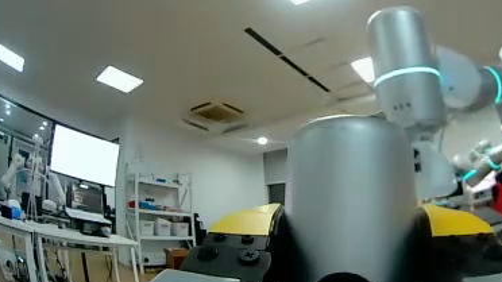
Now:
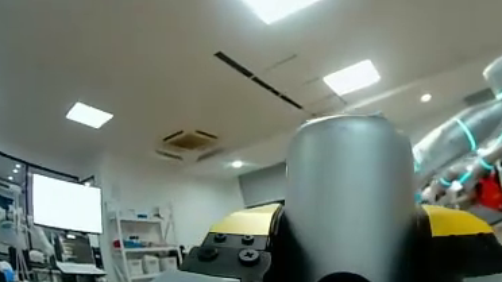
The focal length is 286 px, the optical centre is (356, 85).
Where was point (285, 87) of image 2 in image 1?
[313, 68]
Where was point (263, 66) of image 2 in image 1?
[292, 46]
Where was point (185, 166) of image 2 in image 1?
[210, 137]
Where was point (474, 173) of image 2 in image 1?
[483, 172]
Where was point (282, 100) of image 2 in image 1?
[310, 81]
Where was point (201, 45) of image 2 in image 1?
[231, 21]
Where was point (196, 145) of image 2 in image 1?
[222, 117]
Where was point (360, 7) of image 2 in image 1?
out of view
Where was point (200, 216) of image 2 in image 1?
[221, 186]
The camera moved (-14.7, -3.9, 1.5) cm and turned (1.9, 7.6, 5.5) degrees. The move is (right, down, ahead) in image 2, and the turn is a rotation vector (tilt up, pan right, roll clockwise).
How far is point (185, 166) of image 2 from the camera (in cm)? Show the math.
Match in image 1: (210, 137)
Lens distortion: too large to triangulate
Depth by eye ≈ 452.6 cm
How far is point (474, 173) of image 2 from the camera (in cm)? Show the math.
Match in image 1: (483, 172)
Lens distortion: too large to triangulate
Depth by eye ≈ 153.1 cm
